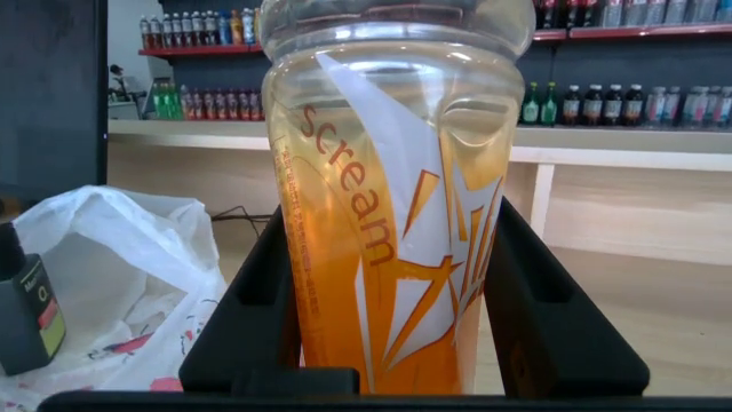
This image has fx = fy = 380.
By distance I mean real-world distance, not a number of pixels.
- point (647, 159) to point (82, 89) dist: 59.8 cm
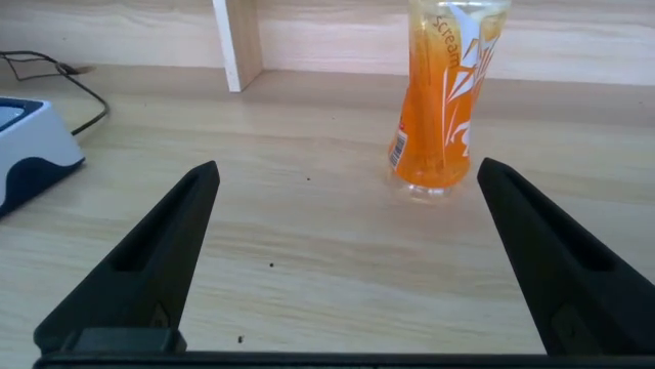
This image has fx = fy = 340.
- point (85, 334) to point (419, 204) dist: 23.7 cm
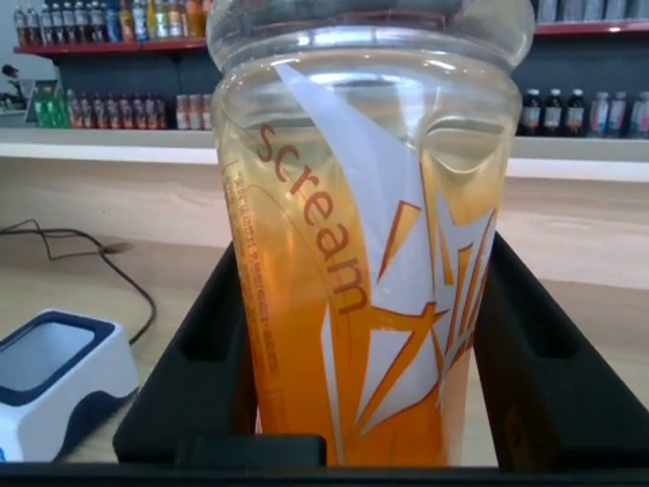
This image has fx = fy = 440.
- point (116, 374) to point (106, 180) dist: 34.7 cm
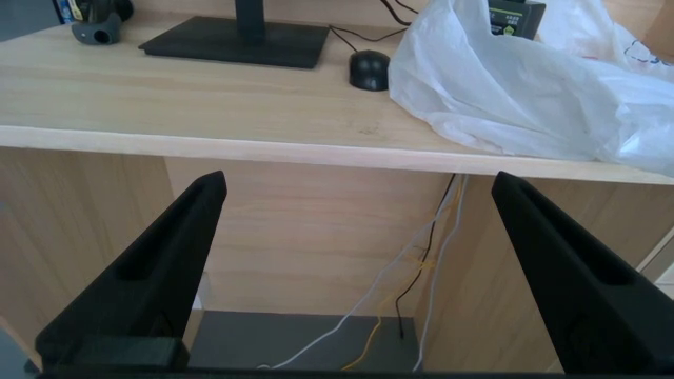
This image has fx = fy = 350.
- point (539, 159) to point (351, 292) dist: 87.7 cm
